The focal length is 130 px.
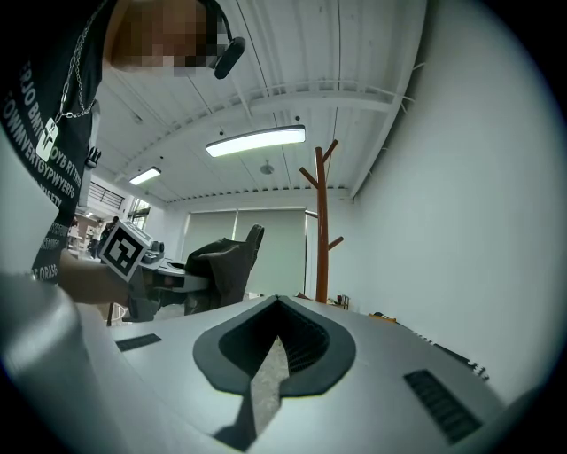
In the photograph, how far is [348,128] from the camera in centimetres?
135.9

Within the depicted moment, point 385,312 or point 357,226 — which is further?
point 357,226

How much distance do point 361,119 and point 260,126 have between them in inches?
48.64

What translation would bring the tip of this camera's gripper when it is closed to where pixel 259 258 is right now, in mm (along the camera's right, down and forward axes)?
(-500, 579, 2704)

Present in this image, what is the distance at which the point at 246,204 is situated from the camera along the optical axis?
3094 millimetres

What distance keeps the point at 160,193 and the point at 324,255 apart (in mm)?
4640

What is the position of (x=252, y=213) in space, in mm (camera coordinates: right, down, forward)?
(-711, -375, 3135)

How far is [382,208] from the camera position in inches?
63.27

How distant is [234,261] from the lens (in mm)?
195

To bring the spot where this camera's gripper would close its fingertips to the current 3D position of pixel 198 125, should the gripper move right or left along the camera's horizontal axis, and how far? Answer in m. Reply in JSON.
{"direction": "left", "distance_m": 0.994}

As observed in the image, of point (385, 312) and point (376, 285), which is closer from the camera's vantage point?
point (385, 312)

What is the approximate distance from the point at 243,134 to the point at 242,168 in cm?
105.2

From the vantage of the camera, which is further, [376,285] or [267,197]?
[267,197]

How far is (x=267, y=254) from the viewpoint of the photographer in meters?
2.798

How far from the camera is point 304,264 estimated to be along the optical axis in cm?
261.1

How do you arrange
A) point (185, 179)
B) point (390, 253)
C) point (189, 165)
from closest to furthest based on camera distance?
1. point (390, 253)
2. point (189, 165)
3. point (185, 179)

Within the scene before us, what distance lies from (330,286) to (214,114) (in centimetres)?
308.3

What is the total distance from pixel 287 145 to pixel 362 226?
1.900 m

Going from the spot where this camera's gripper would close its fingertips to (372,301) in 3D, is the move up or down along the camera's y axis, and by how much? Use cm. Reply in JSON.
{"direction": "down", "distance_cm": 102.3}

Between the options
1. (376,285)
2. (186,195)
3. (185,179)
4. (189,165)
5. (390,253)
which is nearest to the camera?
(390,253)

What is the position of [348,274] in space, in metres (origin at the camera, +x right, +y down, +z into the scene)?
(1.189, 0.821, 2.215)

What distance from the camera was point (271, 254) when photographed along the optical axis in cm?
278.3

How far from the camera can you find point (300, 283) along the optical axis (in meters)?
2.528

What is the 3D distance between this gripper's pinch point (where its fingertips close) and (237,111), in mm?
1698

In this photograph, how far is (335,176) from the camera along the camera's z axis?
92.04 inches

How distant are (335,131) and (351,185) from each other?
1.336 m

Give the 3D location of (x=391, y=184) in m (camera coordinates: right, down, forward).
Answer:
(1.358, -0.554, 1.370)
